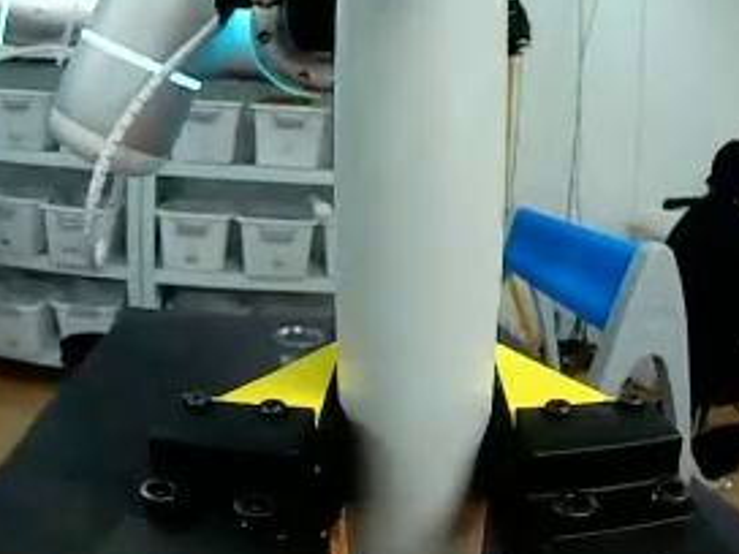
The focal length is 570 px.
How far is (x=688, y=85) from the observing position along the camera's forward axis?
2.825 m

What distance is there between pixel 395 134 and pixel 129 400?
2.258 feet

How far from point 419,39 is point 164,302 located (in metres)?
2.432

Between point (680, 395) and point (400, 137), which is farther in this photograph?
point (680, 395)

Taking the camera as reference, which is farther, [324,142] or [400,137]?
[324,142]

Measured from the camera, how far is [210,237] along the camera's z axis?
2.121m

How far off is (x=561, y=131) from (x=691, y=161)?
92.2cm

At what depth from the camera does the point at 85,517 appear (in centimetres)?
43.5

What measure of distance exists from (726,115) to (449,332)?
367.5 centimetres

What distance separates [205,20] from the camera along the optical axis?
34.1 cm

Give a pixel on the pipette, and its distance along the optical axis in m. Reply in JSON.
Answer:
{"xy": [417, 186], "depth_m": 0.077}

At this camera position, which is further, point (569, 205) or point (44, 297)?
point (569, 205)

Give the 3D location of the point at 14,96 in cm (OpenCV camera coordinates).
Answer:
(-141.9, -61.7, 187.4)

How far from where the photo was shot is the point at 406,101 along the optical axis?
0.240 feet

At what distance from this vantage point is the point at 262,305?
2451 mm

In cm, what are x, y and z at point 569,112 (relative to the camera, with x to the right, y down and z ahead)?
(102.9, -82.3, 273.8)

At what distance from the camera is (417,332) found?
0.085 meters

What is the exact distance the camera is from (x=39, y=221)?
1.998 m
